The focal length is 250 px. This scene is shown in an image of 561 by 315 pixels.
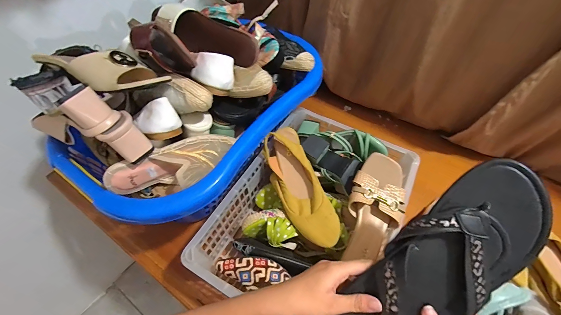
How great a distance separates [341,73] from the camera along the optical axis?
74.2 centimetres

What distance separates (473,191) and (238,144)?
1.184 ft

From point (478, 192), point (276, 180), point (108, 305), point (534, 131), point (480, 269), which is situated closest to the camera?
point (480, 269)

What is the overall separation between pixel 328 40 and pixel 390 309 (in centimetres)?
62.5

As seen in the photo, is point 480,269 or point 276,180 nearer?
point 480,269

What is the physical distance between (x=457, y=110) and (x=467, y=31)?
0.694 feet

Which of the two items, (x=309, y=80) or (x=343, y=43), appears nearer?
(x=309, y=80)

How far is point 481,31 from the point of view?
510mm

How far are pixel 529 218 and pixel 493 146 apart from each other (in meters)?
0.54

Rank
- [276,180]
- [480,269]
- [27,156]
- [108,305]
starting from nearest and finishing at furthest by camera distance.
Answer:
[480,269]
[276,180]
[27,156]
[108,305]

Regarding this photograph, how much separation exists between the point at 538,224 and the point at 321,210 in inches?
12.06

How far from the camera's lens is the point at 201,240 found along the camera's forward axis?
1.514 feet

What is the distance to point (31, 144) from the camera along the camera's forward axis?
0.84m

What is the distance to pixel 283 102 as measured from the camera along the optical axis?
1.780ft

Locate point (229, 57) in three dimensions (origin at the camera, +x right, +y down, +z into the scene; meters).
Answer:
(-0.090, -0.178, 0.447)

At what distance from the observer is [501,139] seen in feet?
2.19

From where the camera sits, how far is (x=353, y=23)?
626 millimetres

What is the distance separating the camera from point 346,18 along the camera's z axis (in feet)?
2.02

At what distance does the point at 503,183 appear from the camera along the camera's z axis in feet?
0.92

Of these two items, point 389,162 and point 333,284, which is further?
point 389,162

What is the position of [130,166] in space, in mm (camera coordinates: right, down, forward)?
(-247, 15, 415)

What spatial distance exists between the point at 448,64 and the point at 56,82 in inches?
30.14

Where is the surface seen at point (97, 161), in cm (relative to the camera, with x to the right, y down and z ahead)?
(-39.9, 1.0, 54.8)
